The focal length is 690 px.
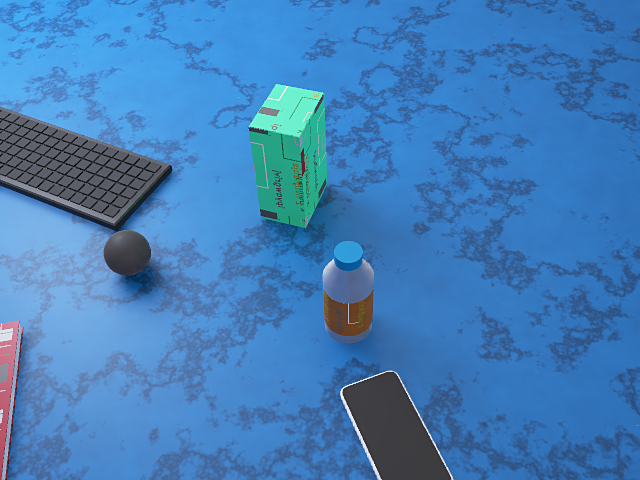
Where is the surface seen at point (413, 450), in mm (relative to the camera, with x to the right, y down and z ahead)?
(94, 212, 695)

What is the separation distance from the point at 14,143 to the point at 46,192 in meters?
0.127

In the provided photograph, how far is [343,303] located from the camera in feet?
2.410

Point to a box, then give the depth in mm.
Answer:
(290, 154), 820 mm

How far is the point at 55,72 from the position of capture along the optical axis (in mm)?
1166

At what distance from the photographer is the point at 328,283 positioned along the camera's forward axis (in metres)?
0.731

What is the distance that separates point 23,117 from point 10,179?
0.448 ft

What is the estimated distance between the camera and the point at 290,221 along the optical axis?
2.990 feet

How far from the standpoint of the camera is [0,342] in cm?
79.0

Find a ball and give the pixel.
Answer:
(127, 252)

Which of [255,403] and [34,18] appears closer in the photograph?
[255,403]

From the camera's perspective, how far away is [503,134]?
3.362ft

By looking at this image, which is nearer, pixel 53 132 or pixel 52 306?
pixel 52 306

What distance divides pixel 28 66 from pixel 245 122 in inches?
16.46

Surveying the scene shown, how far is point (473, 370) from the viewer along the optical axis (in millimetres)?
763

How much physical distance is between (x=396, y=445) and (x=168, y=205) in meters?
0.457

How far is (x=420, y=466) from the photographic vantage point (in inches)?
26.93

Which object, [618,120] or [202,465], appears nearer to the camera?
[202,465]

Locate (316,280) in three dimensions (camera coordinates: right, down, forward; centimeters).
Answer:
(-0.4, 5.0, 85.4)
